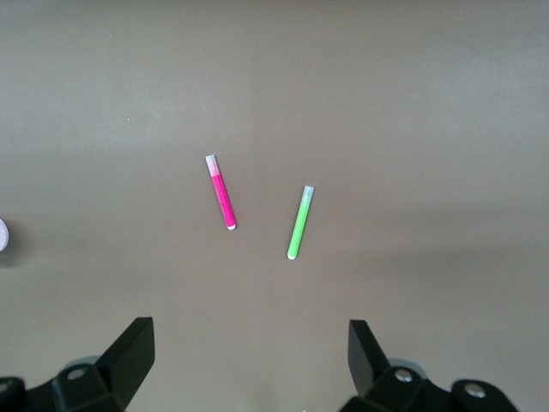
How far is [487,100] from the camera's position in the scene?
0.531m

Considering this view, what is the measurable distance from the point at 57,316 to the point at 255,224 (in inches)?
16.99

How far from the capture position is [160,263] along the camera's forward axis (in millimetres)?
607

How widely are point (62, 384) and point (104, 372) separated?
0.014m

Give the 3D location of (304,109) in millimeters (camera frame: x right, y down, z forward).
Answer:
(47, -161, 547)

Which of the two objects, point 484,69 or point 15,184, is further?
point 15,184

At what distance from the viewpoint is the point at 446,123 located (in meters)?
0.540

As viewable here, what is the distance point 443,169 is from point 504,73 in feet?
0.569

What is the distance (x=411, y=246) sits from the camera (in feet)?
1.901

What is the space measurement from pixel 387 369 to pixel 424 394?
0.014m

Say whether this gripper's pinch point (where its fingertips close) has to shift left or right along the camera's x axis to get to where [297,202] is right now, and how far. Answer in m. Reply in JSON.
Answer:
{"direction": "right", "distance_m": 0.046}

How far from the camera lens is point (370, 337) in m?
0.129

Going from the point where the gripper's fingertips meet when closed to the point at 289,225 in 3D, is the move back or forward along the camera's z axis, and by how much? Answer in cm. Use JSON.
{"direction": "forward", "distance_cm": 41.9}

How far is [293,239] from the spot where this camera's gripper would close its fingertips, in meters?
0.418

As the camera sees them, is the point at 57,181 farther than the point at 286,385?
No

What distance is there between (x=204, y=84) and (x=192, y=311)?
1.334ft

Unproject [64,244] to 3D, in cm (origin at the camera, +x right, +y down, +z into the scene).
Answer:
(-39.3, 6.8, 61.0)

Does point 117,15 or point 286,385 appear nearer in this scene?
point 117,15

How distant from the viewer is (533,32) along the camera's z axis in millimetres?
510

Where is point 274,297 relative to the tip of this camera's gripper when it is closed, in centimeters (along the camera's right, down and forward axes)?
(0.8, 10.5, 44.5)

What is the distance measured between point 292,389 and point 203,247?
0.327m

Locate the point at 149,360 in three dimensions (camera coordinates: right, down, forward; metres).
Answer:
(-0.057, 0.068, 0.147)

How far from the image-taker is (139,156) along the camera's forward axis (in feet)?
1.884

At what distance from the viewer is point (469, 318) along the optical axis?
23.52 inches

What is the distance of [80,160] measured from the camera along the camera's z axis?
0.580 metres

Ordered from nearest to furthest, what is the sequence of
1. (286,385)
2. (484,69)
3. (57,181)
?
(484,69), (57,181), (286,385)

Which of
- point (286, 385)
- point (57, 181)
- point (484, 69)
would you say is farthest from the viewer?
point (286, 385)
